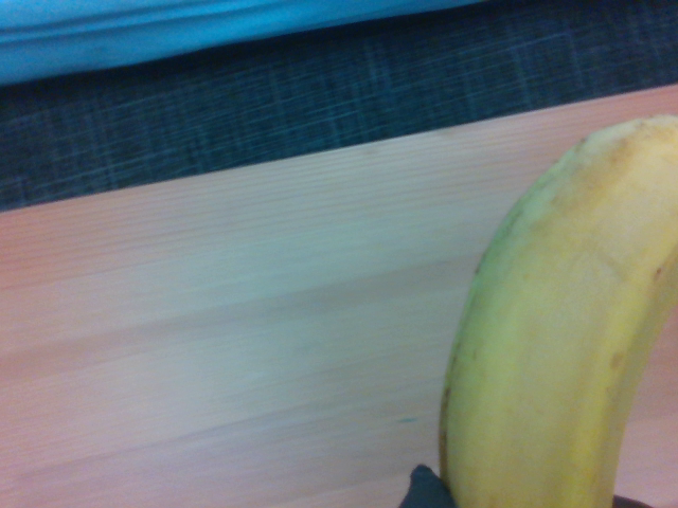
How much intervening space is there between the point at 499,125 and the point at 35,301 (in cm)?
25.0

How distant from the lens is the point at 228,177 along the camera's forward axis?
32.8 cm

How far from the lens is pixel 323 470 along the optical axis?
1.035ft

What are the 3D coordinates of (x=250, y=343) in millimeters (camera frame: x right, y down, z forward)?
(-45, 48, 320)

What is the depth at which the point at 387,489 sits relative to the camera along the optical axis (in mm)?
316

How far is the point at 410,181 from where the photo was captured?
1.090 ft

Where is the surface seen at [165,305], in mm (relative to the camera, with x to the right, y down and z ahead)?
(-87, 29, 319)

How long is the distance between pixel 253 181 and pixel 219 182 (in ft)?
0.056

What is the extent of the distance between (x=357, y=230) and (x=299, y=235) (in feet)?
0.098

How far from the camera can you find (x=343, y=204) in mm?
330

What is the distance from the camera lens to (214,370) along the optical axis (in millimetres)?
318

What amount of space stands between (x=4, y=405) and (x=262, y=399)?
4.84 inches

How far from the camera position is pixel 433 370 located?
32.2 centimetres

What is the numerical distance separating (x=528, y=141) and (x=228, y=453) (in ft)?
0.721

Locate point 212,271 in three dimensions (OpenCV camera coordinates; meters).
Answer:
(-0.065, 0.012, 0.323)

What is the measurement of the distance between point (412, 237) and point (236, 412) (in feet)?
0.406

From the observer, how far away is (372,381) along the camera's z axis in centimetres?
32.0

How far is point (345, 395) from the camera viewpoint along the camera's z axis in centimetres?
31.9
